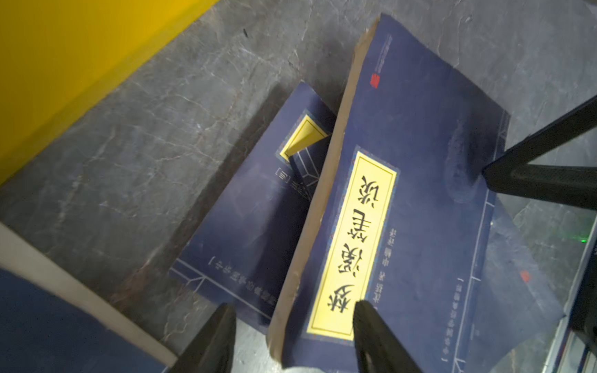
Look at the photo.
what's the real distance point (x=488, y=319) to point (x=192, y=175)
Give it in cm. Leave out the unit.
21.7
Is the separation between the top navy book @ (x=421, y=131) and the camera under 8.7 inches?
Yes
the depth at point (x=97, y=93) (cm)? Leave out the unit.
12.6
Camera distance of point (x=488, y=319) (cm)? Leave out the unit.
16.4
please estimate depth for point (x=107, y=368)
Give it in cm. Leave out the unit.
10.8
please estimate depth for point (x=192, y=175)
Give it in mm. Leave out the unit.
141
